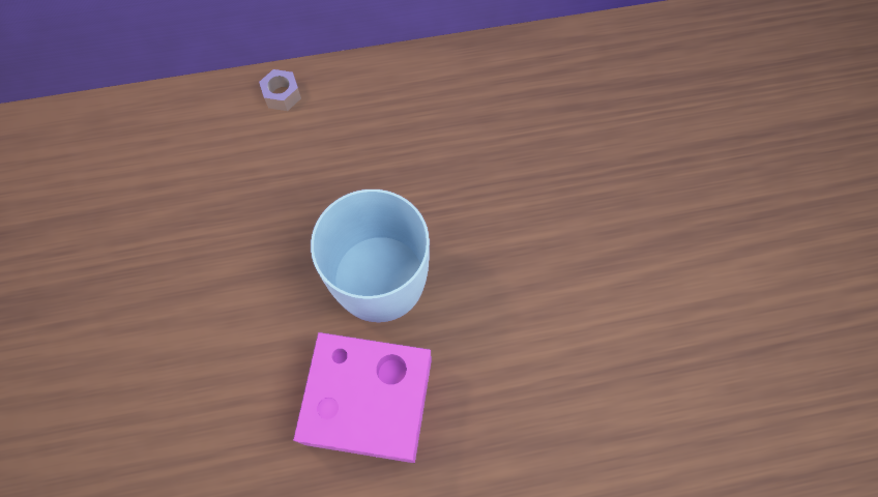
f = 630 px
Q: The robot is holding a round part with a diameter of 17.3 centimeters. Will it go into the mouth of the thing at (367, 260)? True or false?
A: false
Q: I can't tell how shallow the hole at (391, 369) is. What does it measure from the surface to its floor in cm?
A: 1.9 centimeters
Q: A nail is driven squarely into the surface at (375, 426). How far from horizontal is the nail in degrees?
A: 90°
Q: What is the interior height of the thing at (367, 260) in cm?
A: 7.8 centimeters
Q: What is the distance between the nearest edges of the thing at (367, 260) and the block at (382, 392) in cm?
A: 2.0 centimeters
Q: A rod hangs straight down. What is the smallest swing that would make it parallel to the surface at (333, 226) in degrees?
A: 2°
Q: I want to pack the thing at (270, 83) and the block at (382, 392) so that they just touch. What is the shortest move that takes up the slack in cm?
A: 22.9 centimeters
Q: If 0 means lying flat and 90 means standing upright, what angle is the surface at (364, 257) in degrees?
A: 0°
